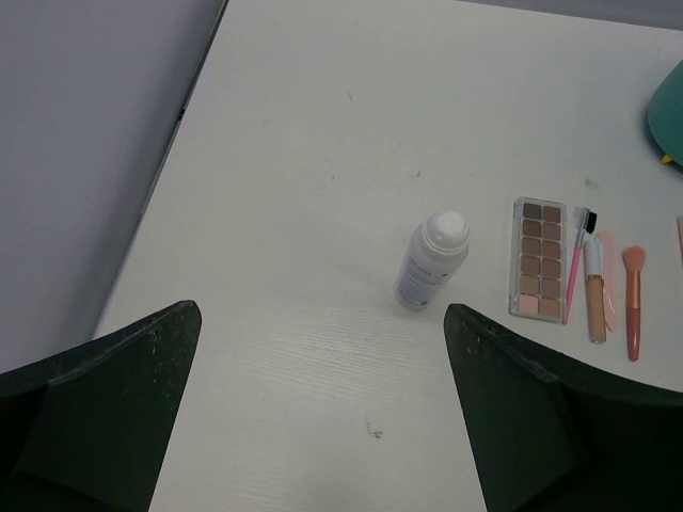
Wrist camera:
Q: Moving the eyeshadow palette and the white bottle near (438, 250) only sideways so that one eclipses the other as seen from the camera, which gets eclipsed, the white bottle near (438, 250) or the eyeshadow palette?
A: the eyeshadow palette
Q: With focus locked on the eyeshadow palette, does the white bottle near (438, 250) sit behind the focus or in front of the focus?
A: in front of the focus
